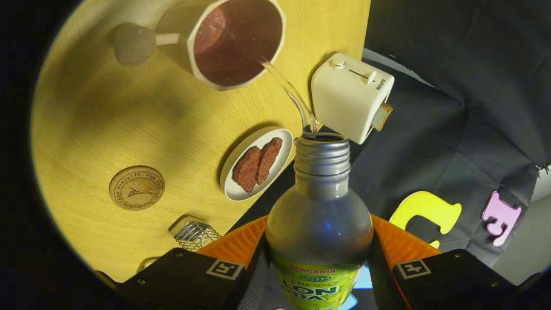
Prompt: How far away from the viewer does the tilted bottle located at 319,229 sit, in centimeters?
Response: 9.1 centimeters

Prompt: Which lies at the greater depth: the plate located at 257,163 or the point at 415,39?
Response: The point at 415,39

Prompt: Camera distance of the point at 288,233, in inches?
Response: 3.9 inches

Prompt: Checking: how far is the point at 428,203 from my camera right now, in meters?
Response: 0.546 meters

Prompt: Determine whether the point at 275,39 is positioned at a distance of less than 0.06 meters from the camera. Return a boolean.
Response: False

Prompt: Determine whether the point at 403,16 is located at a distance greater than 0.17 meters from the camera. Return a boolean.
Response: True

